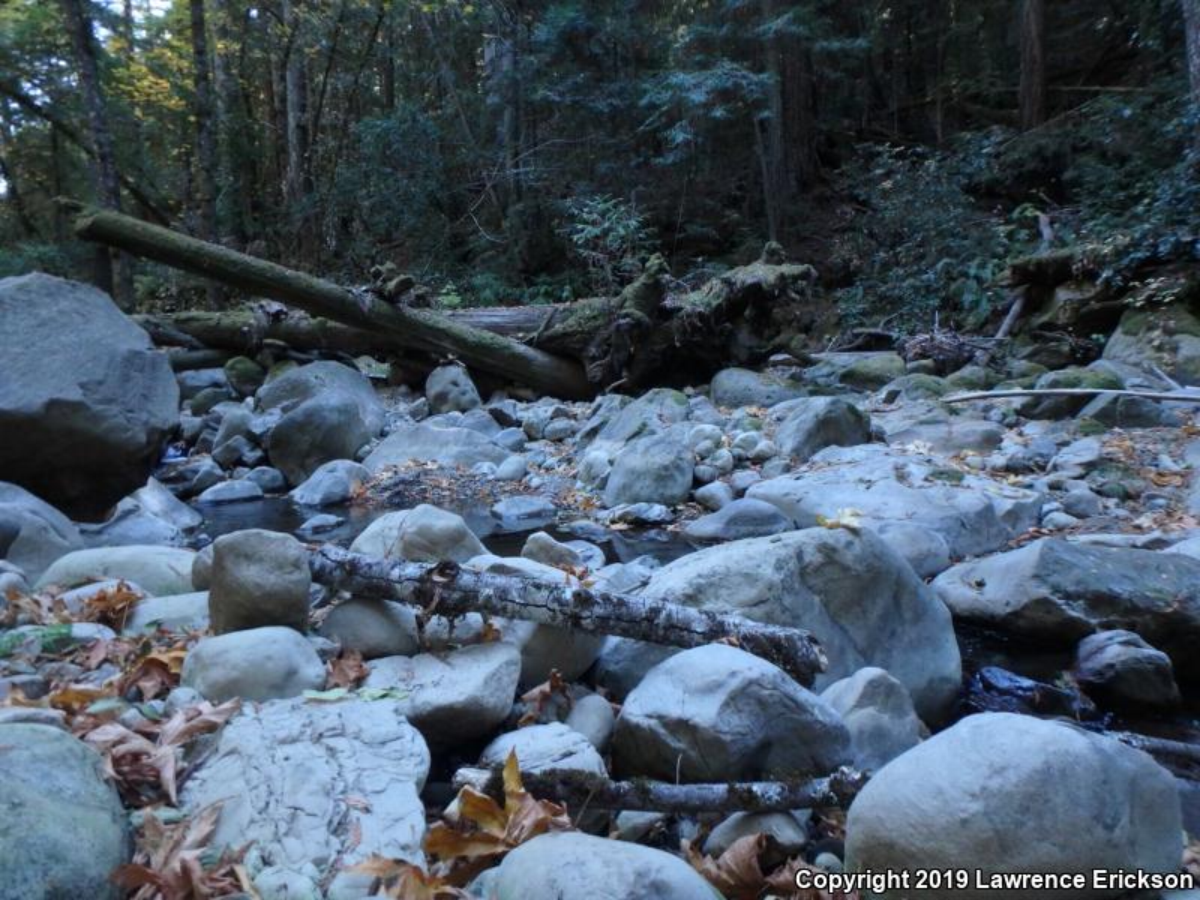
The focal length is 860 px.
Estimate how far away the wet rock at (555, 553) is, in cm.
427.0
